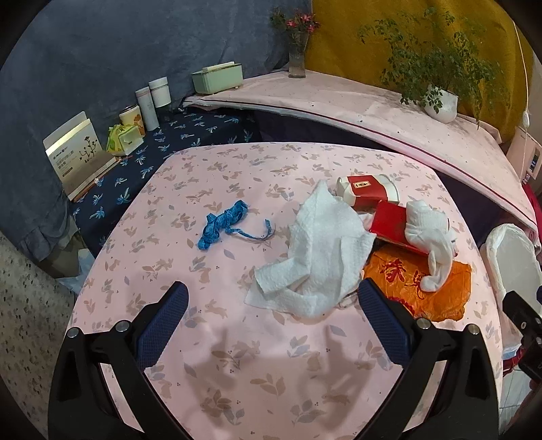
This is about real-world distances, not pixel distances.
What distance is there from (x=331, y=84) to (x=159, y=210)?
899 millimetres

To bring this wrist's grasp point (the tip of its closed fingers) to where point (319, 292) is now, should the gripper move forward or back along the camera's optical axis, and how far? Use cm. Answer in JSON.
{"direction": "forward", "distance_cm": 5.1}

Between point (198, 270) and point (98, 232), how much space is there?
0.348 meters

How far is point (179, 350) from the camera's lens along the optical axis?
0.181 m

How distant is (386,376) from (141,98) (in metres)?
1.000

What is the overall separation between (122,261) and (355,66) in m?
1.280

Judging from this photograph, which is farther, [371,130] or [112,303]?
[371,130]

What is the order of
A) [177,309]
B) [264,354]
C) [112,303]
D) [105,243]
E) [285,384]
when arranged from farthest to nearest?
[105,243] → [112,303] → [264,354] → [285,384] → [177,309]

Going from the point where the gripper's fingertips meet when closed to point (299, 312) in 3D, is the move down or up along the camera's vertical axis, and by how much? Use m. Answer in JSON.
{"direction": "down", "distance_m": 0.056}

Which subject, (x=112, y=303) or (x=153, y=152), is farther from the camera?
(x=153, y=152)

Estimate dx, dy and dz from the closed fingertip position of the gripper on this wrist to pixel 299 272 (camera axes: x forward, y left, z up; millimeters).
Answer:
(65, -27, -16)

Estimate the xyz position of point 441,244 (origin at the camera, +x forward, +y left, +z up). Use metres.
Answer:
(0.161, -0.174, -0.025)

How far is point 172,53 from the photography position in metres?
0.589

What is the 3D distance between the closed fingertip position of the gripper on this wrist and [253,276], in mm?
119

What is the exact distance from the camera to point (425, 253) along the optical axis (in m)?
0.167

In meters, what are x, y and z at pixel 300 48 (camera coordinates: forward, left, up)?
(0.826, -0.154, 0.913)

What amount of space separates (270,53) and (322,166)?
100.8 centimetres

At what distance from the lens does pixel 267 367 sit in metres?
0.171

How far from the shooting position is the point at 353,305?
0.681ft

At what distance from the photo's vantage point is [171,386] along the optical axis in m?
0.150

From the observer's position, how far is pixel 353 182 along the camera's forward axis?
12.41 inches

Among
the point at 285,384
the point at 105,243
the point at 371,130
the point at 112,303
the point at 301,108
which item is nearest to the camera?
the point at 285,384

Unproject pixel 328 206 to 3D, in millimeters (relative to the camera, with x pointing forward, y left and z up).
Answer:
(237, -66, 15)

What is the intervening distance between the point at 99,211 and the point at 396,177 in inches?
26.60

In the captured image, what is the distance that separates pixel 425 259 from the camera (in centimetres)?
18.5

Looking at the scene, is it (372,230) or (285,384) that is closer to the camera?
(285,384)

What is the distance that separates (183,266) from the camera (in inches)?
10.14
